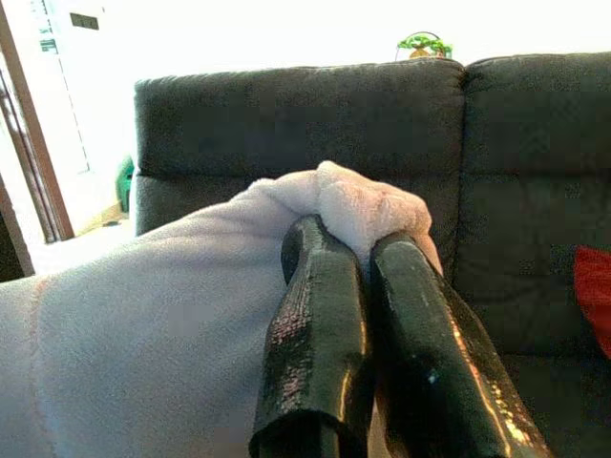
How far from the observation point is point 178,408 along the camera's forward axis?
81mm

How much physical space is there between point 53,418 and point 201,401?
3.1 centimetres

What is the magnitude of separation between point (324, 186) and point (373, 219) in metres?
0.01

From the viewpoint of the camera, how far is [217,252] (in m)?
0.10

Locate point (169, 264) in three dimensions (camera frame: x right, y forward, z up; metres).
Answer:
(-0.035, 0.100, -0.010)

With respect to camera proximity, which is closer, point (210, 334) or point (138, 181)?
point (210, 334)

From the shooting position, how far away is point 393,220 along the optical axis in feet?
0.28

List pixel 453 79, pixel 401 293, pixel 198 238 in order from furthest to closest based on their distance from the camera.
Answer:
pixel 453 79 > pixel 198 238 > pixel 401 293

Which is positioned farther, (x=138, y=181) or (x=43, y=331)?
(x=138, y=181)

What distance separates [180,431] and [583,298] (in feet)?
2.38

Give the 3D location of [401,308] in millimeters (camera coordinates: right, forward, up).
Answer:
(16, 61, -13)

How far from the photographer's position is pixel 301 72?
731mm

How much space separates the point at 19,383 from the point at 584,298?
2.446ft

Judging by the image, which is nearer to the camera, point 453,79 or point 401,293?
point 401,293

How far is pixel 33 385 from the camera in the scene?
0.08 m

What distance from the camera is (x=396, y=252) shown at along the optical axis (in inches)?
2.90

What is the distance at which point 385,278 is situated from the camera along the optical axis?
0.07 m

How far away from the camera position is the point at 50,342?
0.09m

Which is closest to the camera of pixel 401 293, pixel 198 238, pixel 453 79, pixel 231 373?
pixel 401 293

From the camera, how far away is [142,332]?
89 millimetres

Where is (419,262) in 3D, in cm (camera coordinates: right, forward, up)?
(2.1, 7.1, -0.7)

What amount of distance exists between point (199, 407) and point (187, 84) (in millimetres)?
784
